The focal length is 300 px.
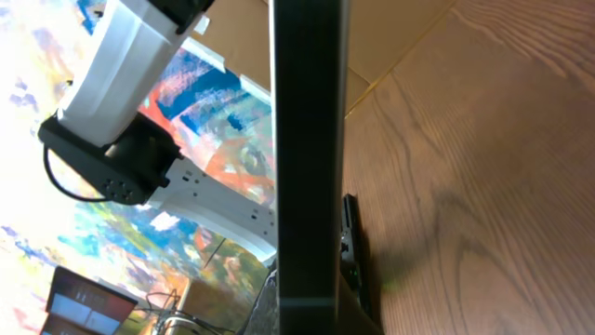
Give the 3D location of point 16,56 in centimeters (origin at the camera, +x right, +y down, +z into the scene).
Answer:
(-84.1, -33.1, 90.4)

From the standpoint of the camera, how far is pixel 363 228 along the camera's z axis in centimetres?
58.7

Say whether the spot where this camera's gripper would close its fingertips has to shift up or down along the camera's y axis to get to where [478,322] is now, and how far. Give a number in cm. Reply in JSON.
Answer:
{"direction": "down", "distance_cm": 13.7}

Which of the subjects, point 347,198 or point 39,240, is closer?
point 347,198

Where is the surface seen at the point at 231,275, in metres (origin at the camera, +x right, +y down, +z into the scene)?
(-0.325, 0.562, 1.538)

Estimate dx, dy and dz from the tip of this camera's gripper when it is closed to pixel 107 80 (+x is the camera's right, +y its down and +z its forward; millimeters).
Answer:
(-174, -114, 184)

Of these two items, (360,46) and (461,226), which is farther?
(360,46)

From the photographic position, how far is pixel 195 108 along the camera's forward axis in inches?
38.36

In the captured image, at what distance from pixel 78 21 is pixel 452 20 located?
98.8 centimetres

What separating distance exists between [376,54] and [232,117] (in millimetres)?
479

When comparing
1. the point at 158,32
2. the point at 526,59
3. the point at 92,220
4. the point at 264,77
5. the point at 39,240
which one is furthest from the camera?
the point at 39,240

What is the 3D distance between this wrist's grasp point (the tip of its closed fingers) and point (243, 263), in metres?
1.466

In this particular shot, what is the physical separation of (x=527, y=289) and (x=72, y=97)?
49.4cm

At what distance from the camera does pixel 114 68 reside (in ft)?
0.888

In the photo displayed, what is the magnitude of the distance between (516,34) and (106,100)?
0.616 metres

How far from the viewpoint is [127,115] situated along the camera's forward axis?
314 mm

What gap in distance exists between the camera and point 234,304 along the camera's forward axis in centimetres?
168.0

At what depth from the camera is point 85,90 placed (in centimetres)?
28.6

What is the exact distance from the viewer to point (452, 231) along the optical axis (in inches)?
16.36

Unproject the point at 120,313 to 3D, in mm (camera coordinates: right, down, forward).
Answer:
(-802, 677, 1374)

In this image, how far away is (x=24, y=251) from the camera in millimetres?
1542

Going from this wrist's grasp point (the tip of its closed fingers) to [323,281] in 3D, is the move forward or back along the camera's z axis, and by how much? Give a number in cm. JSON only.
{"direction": "back", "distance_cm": 3.7}

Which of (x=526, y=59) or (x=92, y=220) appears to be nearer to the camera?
(x=526, y=59)

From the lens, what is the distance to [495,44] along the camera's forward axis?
532mm

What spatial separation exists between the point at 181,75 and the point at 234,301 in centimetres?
126.3

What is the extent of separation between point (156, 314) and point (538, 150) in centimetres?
177.1

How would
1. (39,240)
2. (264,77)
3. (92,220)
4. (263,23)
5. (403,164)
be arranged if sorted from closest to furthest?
(403,164)
(263,23)
(264,77)
(92,220)
(39,240)
